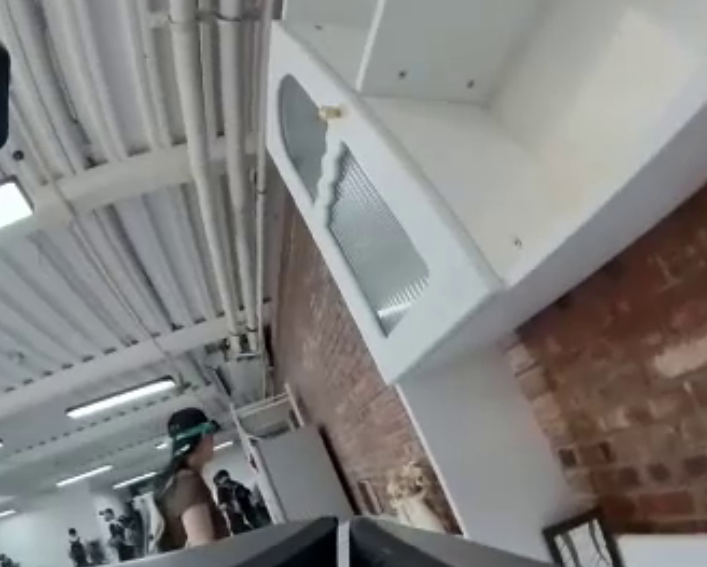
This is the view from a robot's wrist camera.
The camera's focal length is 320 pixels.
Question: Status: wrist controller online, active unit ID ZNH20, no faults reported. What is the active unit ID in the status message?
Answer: The active unit ID is ZNH20.

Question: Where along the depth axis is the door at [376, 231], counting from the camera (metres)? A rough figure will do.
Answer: 0.5

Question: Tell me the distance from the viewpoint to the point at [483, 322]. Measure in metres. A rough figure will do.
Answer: 0.4

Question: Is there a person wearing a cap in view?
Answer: Yes, a person wearing a dark cap is near the lower left.

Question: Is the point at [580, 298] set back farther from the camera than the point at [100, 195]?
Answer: No

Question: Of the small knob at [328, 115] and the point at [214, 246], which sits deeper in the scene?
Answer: point at [214, 246]

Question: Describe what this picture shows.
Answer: A tilted view looks up at an open white wall cabinet with a glass-paneled door on a brick wall, with people and ceiling lights in the large room behind it.

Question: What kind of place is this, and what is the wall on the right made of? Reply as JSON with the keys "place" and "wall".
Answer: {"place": "large indoor room", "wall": "brick"}

